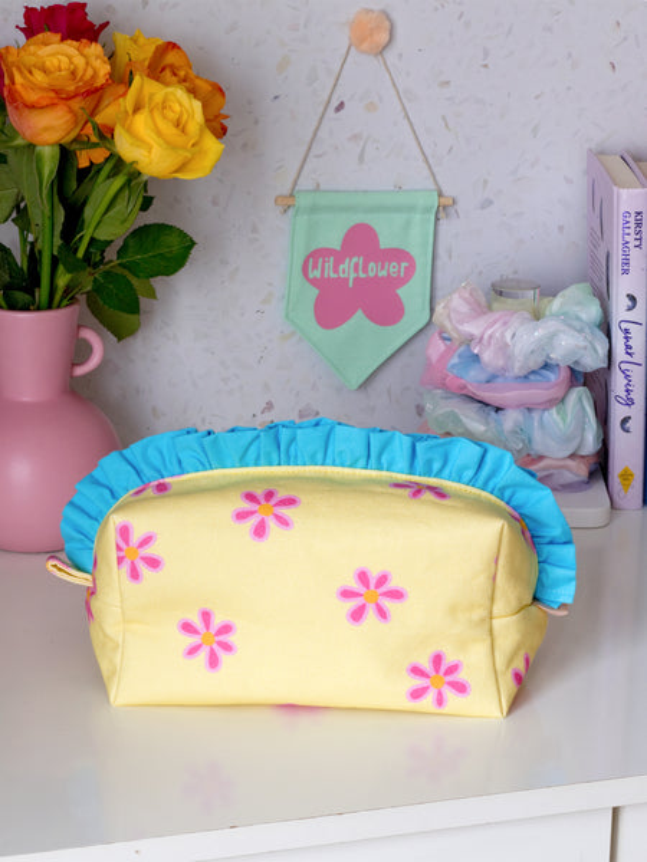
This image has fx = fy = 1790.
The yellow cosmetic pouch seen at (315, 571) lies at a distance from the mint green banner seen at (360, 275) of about 0.304 meters.
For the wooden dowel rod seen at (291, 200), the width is 0.005 meters.
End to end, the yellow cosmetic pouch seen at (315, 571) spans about 0.240 meters.
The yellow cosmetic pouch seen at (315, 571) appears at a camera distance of 0.805 meters.
